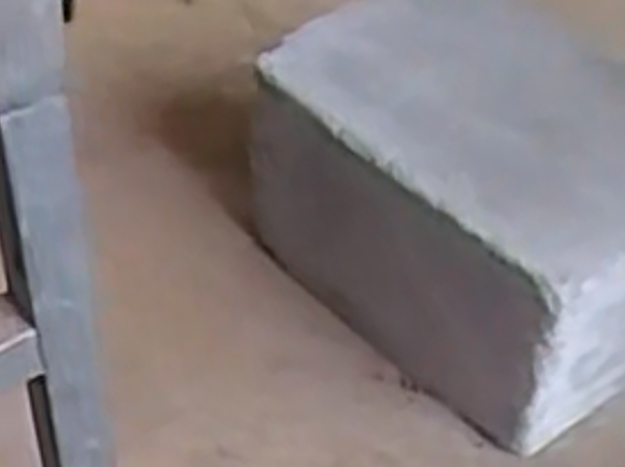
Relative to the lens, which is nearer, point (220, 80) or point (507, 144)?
point (507, 144)

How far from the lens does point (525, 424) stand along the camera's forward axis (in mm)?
1025

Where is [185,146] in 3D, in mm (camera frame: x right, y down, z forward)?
(-109, -75, 1269)

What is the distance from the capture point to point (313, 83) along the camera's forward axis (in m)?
1.058

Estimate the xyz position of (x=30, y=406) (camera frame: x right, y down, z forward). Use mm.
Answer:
(-142, 87, 728)

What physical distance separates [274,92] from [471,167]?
0.491 ft

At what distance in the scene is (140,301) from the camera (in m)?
1.140

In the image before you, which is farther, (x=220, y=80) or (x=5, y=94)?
(x=220, y=80)

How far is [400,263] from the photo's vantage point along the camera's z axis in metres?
1.087

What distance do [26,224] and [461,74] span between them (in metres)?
0.479

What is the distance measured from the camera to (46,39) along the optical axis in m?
0.594

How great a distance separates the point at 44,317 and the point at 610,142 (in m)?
0.441

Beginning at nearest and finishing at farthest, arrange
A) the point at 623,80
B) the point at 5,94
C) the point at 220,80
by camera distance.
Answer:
1. the point at 5,94
2. the point at 623,80
3. the point at 220,80

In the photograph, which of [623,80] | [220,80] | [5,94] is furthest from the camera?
[220,80]

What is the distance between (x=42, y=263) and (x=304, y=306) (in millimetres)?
511

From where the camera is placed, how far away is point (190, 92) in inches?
52.44

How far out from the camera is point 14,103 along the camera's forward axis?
600 millimetres

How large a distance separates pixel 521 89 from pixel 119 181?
36.9 cm

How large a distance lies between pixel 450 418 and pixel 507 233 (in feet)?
0.648

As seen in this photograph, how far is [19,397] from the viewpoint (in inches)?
28.21

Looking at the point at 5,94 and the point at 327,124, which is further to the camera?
the point at 327,124

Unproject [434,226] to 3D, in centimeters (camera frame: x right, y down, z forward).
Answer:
(8.3, -0.4, 103.1)

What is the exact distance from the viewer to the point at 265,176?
3.673ft
